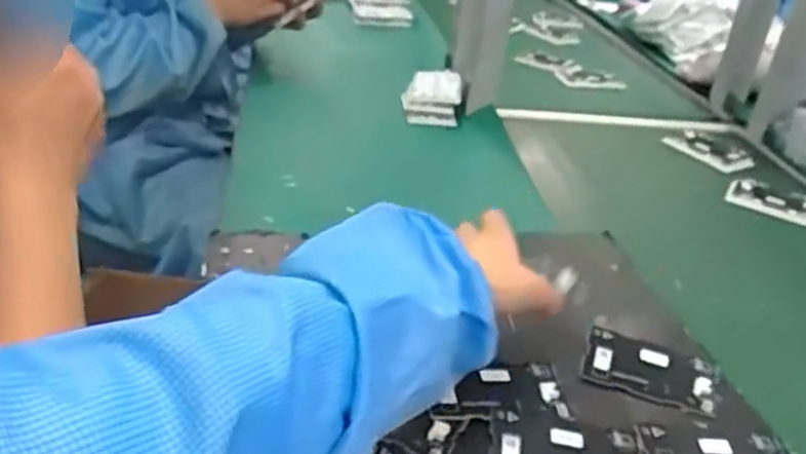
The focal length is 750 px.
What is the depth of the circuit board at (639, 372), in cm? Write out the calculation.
Opposite edges: (583, 361), (715, 402)
Real size ≈ 10.5 cm
Size in the image = √((715 − 583)² + (402 − 361)²) = 138 px
Distance from the camera = focal length × real size / size in the image = 750 × 10.5 / 138 = 57.1 cm
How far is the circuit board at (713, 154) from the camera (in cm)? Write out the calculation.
Opposite edges: (660, 140), (754, 165)
Real size ≈ 13.6 cm
Size in the image = √((754 − 660)² + (165 − 140)²) = 97 px
Distance from the camera = focal length × real size / size in the image = 750 × 13.6 / 97 = 105.2 cm
